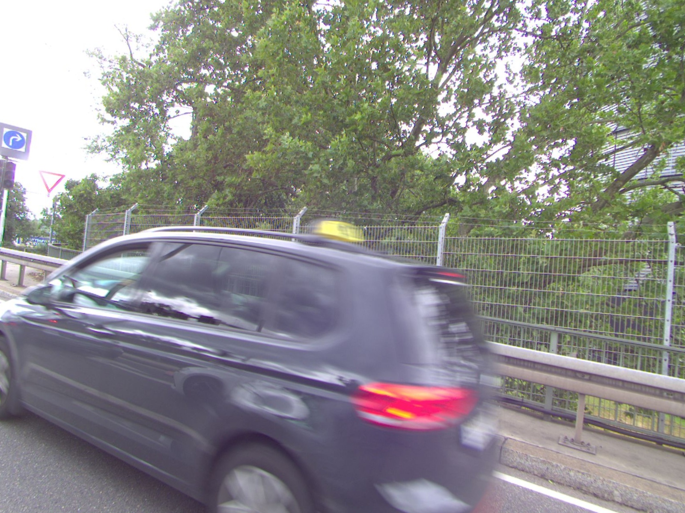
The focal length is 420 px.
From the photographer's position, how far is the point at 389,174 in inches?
296

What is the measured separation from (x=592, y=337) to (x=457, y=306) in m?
3.61

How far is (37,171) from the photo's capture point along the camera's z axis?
14.5m

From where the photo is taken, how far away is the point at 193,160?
452 inches

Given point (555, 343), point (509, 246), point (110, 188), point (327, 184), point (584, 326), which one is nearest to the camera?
point (555, 343)

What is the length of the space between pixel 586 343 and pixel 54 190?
54.9 ft

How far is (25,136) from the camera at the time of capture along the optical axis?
1406 cm

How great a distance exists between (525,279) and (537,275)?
0.39 metres

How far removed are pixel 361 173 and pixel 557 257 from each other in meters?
3.64

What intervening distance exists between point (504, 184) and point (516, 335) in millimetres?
5315

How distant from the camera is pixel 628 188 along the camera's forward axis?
7.45m

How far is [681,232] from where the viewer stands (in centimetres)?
524

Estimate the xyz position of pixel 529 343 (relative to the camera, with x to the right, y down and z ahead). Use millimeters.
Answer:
(972, 434, 2184)

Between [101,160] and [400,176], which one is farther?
[101,160]

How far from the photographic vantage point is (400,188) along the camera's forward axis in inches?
330

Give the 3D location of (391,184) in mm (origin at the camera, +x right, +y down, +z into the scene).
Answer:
(890, -1260, 7665)

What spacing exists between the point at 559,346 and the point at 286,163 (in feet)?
20.8

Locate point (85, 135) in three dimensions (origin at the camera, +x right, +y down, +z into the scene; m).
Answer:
(-11.73, -5.32, 19.47)

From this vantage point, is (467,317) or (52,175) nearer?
(467,317)

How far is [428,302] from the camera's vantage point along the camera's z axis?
5.85 ft

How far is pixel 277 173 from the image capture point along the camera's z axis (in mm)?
9198

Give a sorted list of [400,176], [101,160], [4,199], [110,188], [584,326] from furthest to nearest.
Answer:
1. [4,199]
2. [101,160]
3. [110,188]
4. [400,176]
5. [584,326]

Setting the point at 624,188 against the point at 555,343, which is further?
the point at 624,188
